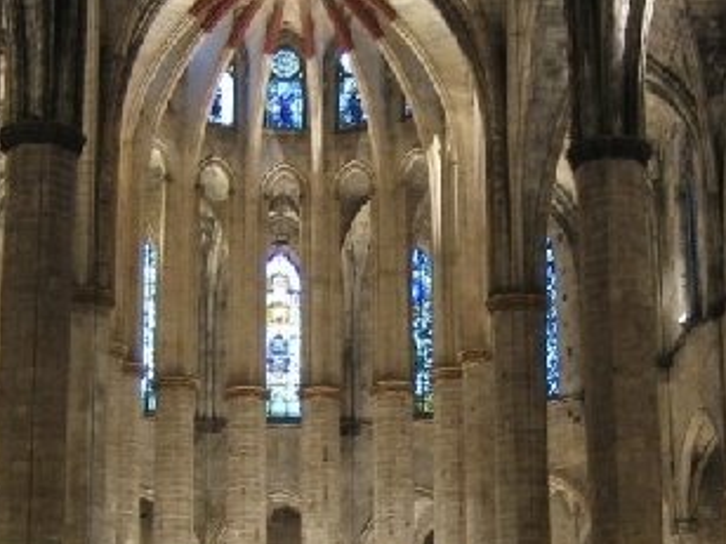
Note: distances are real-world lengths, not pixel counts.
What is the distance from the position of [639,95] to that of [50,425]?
10.7 m

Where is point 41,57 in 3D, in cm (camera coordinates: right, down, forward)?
(-512, -340, 2786)

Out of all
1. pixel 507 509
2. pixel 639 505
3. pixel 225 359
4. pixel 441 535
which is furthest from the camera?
pixel 225 359

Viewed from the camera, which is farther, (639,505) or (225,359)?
(225,359)

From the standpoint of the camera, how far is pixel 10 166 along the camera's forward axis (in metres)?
27.7

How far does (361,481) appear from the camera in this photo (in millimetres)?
49395

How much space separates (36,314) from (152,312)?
24.5 m

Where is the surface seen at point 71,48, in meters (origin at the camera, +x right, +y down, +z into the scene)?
(-4.68, -3.59, 28.14)

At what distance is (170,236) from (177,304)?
1.86 m

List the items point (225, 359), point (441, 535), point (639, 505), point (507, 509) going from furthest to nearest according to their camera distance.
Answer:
point (225, 359) → point (441, 535) → point (507, 509) → point (639, 505)

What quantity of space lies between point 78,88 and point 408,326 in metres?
17.0

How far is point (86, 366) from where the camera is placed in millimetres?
33409

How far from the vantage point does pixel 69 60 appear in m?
28.1

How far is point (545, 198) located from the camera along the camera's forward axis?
37.1 metres

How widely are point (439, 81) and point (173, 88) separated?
266 inches

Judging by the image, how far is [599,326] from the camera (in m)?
26.4

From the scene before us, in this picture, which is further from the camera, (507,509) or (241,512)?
(241,512)

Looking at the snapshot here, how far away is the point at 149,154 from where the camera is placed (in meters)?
42.2

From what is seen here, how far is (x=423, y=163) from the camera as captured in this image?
47.2m

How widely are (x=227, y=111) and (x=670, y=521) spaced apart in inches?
669

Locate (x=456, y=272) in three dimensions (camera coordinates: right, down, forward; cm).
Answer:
(229, 0, 4238)

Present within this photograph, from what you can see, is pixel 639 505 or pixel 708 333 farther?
pixel 708 333

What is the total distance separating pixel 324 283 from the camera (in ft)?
149
